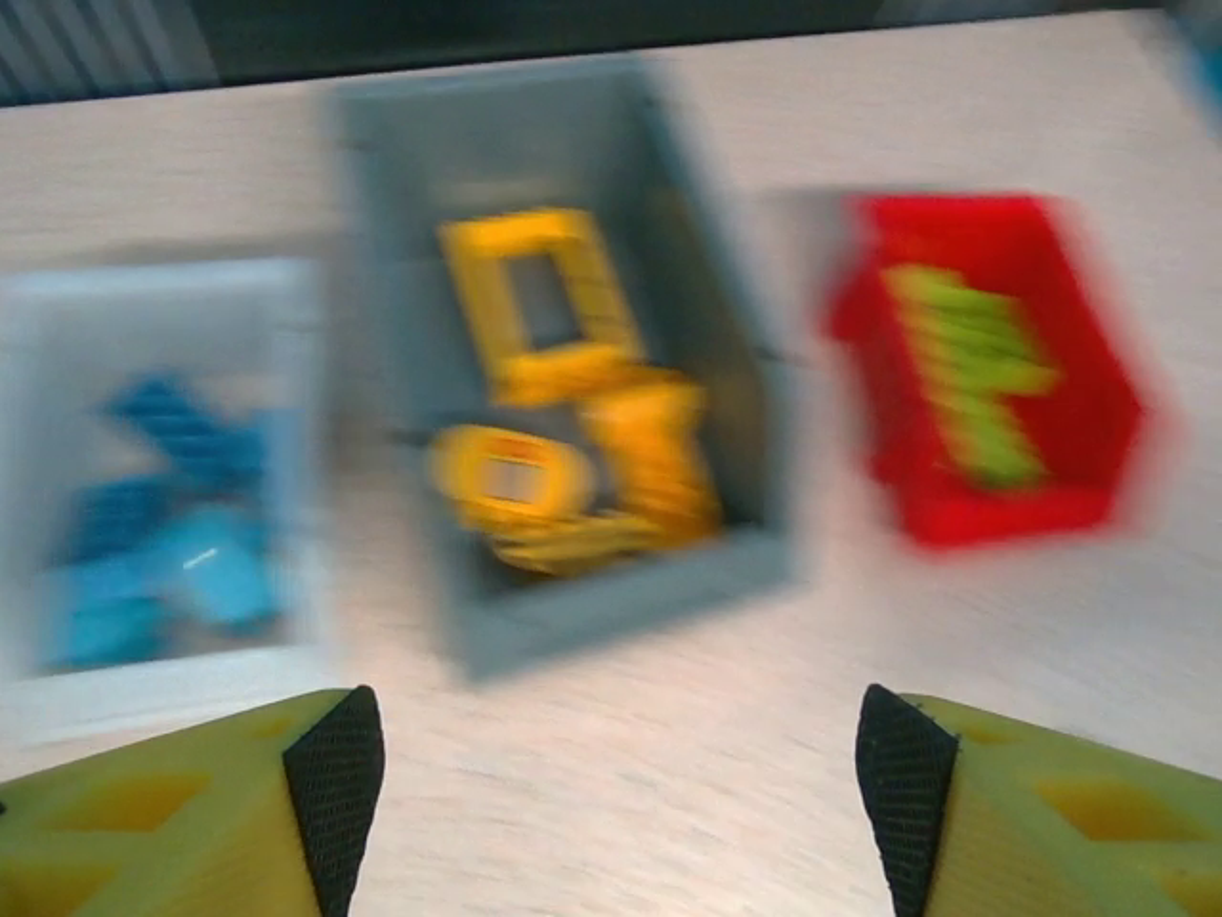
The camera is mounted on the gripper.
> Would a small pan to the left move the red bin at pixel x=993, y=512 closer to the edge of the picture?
Yes.
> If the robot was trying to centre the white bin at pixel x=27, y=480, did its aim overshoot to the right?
Yes.
